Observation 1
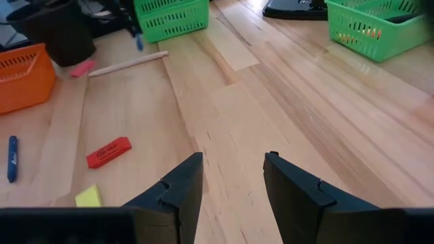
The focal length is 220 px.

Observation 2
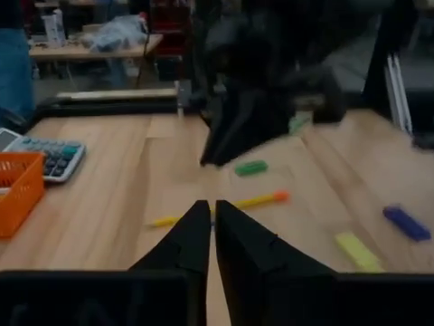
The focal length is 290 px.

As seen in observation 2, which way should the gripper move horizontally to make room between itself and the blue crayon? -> left
